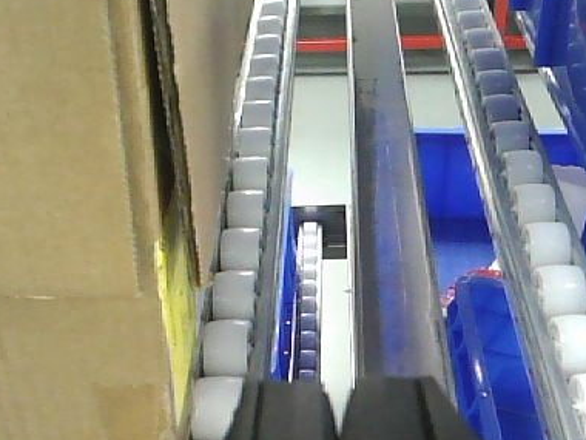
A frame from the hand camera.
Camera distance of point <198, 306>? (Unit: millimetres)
353 mm.
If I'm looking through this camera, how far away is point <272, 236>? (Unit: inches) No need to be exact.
About 18 in from the camera.
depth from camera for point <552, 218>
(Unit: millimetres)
That's 437 mm.
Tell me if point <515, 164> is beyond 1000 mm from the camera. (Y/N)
N
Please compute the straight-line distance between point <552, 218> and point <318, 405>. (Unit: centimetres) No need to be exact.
Close to 37 cm.
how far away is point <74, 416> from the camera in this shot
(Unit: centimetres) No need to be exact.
The camera is 28 cm from point <74, 416>.
